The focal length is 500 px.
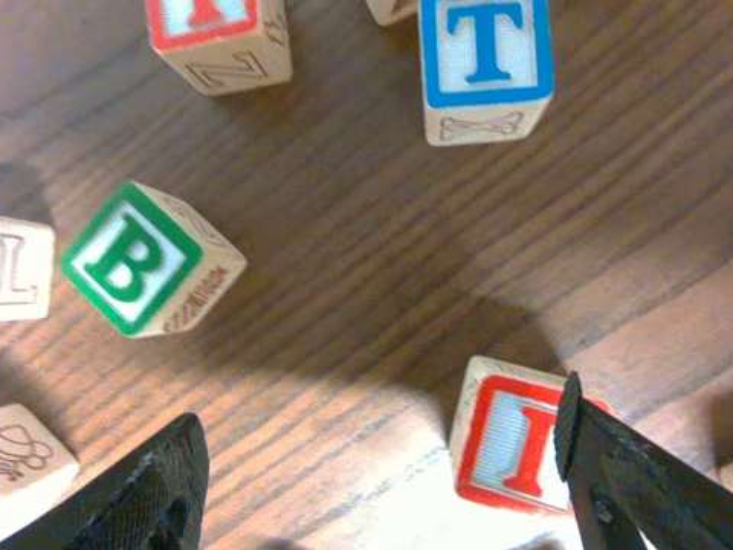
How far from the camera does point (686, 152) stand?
0.451ft

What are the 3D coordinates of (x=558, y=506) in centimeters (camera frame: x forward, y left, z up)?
(10.9, -4.3, -5.2)

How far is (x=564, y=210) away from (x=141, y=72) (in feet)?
0.458

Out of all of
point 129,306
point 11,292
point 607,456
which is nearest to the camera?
point 607,456

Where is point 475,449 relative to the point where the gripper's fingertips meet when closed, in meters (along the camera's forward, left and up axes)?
(0.017, -0.024, -0.005)

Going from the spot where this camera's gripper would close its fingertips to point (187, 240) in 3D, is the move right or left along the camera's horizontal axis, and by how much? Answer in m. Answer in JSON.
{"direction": "left", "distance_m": 0.046}

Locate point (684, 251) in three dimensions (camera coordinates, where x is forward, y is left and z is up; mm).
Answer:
(137, -89, 7)

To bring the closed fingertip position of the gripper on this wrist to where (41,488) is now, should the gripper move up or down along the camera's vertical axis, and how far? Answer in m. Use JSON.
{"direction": "down", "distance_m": 0.027}

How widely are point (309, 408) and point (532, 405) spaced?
0.067 m

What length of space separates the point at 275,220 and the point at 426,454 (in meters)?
0.083

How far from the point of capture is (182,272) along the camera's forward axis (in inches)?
4.86

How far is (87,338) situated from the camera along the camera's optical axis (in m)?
0.159

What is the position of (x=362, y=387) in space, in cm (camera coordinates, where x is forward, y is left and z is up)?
(14.7, 0.1, -3.3)

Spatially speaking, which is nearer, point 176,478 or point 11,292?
point 176,478

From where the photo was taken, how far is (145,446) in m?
0.080

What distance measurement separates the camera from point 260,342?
15.1 cm

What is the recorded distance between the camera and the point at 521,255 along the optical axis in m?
0.142

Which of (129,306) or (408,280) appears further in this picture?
(408,280)

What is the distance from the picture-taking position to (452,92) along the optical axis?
0.118 m

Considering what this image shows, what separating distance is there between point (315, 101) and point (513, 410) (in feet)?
0.346

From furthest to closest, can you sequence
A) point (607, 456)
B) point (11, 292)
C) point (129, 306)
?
1. point (11, 292)
2. point (129, 306)
3. point (607, 456)

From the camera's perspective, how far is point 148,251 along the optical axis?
0.125 m

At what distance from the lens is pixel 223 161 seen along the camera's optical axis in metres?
0.155

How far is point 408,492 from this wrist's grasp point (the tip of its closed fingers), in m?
0.058

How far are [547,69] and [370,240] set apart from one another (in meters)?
0.065

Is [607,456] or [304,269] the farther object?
[304,269]

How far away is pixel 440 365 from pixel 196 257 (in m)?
0.074
